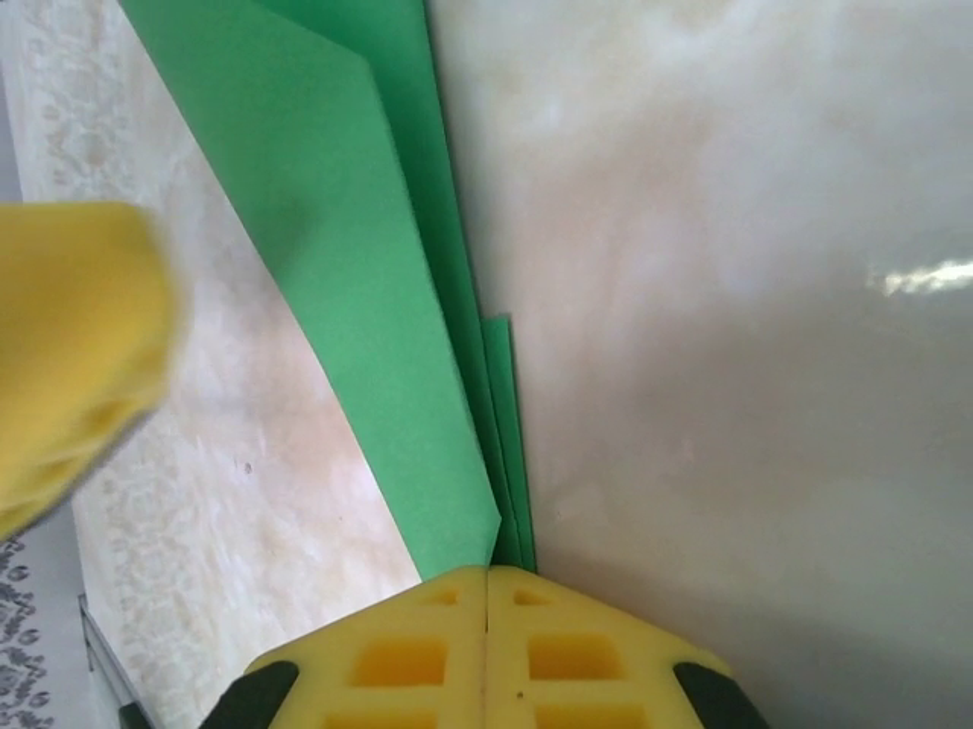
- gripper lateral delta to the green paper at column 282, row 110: left: 0.035 m
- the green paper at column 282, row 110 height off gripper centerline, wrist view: up: 0.068 m
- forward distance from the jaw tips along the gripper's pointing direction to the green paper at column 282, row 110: 0.042 m
